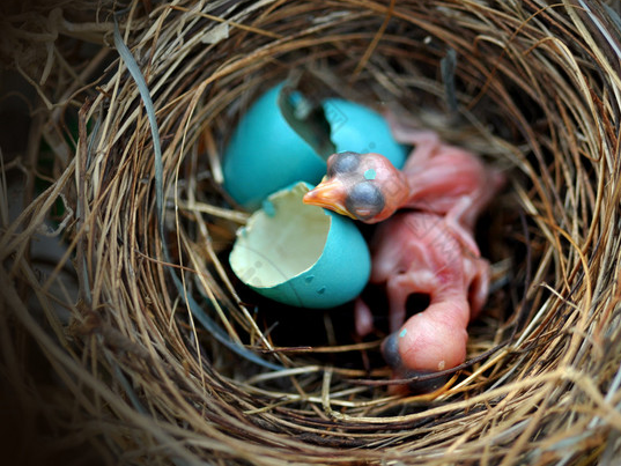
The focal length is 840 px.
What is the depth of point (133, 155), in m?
0.14
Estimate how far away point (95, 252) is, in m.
0.13
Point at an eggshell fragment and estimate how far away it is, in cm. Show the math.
Location: (301, 253)
Opposite edges: (238, 231), (368, 276)
Apparent size = sqrt((368 - 238)^2 + (276 - 231)^2) = 138 px
Actual size ≈ 2.4 cm
Depth = focal length * actual size / apparent size = 840 * 2.4 / 138 = 14.6 cm
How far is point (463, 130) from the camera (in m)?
0.17
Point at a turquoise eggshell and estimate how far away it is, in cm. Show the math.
Location: (291, 153)
Opposite edges: (222, 164), (386, 125)
Apparent size = sqrt((386 - 222)^2 + (164 - 125)^2) = 169 px
Actual size ≈ 3.1 cm
Depth = focal length * actual size / apparent size = 840 * 3.1 / 169 = 15.4 cm
